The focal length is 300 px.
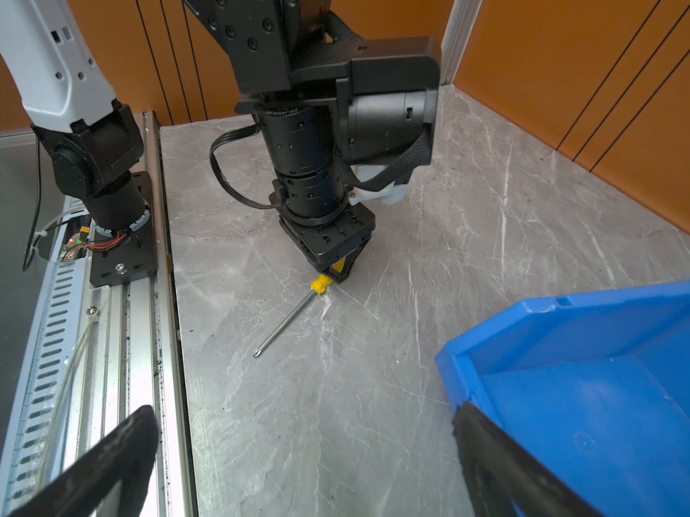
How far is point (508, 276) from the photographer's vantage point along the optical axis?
40.3 cm

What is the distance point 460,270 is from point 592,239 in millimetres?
218

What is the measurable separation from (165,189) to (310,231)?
0.295 metres

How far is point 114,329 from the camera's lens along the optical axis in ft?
0.920

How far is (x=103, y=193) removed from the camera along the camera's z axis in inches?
11.88

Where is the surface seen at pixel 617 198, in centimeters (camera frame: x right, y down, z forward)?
(43.5, -9.2, 54.4)

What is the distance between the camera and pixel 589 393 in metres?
0.317

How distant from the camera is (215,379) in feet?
0.886

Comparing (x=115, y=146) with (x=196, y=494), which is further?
(x=115, y=146)

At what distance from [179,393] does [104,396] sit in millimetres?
65

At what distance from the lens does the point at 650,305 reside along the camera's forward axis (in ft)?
0.865

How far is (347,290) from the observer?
0.353 m

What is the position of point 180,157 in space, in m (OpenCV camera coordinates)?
(-0.284, -0.162, 0.475)

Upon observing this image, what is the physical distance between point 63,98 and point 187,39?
383 mm

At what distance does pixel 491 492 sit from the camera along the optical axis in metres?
0.088

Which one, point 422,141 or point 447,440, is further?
point 447,440

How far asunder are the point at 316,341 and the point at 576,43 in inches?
26.81

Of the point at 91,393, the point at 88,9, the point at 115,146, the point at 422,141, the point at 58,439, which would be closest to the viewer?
the point at 422,141

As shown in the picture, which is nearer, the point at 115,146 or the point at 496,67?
the point at 115,146

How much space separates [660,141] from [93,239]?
0.839 metres

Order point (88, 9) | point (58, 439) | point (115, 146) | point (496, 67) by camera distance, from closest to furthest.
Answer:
point (58, 439) → point (115, 146) → point (88, 9) → point (496, 67)

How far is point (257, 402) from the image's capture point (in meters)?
0.264

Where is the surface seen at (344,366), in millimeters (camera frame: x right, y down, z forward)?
(-3, 99, 297)
